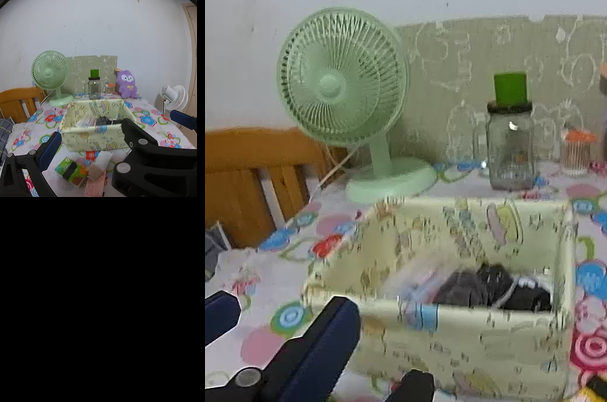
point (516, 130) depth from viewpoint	20.7 in
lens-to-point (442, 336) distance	8.8 in
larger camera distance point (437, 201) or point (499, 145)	Point (499, 145)
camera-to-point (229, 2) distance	29.6 in
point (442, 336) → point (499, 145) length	15.0 in
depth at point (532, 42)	22.8 in
